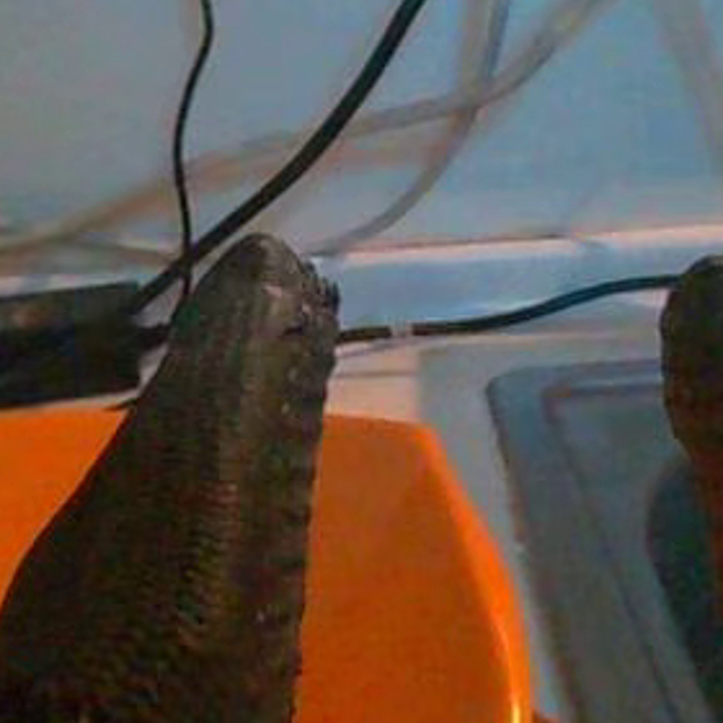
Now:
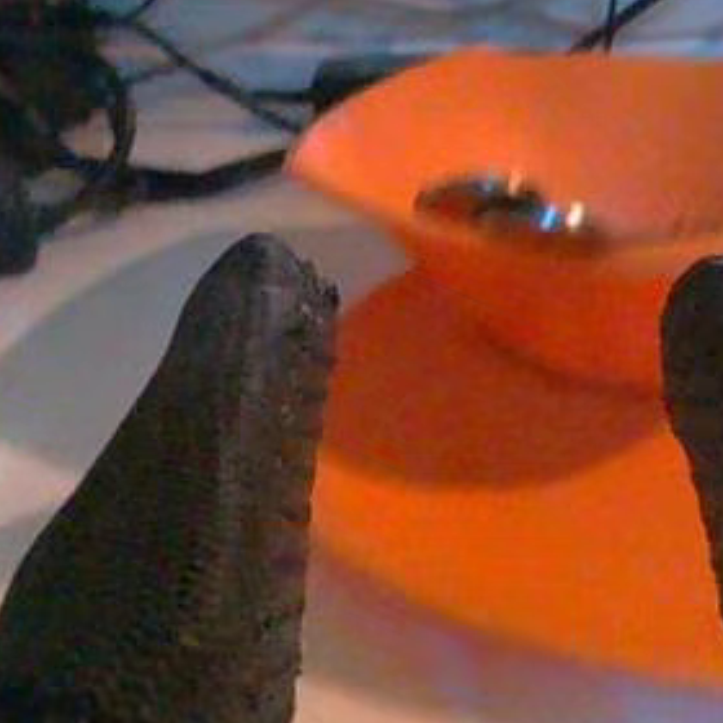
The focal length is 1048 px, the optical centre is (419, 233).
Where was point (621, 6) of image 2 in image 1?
[199, 232]
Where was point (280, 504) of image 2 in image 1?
on the gripper
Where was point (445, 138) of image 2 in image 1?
out of view
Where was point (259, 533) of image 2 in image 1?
on the gripper
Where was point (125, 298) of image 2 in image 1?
out of view
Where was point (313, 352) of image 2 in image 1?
on the gripper
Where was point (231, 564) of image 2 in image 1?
on the gripper
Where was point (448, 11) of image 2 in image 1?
out of view
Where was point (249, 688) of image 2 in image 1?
on the gripper
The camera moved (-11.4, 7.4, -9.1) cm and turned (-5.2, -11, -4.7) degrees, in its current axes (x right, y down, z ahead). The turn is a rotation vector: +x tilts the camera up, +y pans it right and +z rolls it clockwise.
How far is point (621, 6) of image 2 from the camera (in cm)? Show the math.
In image 1: (199, 232)
Lens distortion: small
Corrected for the turn = (199, 232) rotated by (5.2, 11, 4.7) degrees = (407, 128)
Shift in x = 407 - 621 = -214 px
Pixels from centre = 407 - 419 = -12 px
Depth = (focal length × move right - pixels from centre × move ahead) / shift = (1048 × (-11.4) - (-12) × (-9.1)) / (-214) = (-11947.2 - 109.2) / (-214) = -12056.4 / (-214) = 56.3 cm
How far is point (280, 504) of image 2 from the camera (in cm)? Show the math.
In image 1: it moves with the camera, so can't triangulate
Depth ≈ 7.3 cm
